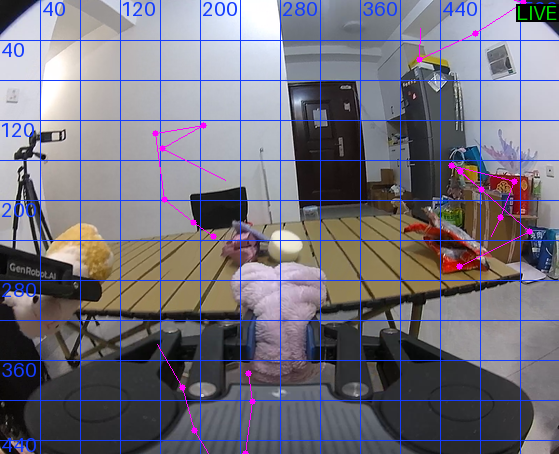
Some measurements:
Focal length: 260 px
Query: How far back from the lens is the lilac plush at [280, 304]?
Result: Approximately 0.4 feet.
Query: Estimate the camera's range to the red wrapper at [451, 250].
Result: Depth: 1.2 feet.
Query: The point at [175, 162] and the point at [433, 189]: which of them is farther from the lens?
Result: The point at [433, 189] is farther.
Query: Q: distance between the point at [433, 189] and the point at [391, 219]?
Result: approx 7.1 feet
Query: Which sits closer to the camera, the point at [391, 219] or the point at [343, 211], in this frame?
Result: Looks like the point at [391, 219].
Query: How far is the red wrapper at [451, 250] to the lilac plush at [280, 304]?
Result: Close to 1.2 feet.
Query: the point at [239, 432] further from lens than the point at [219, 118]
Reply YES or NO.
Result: NO.
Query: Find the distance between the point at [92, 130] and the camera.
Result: It's roughly 6.0 feet from the lens.
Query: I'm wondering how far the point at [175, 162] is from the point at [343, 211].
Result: I'd say 8.7 feet.
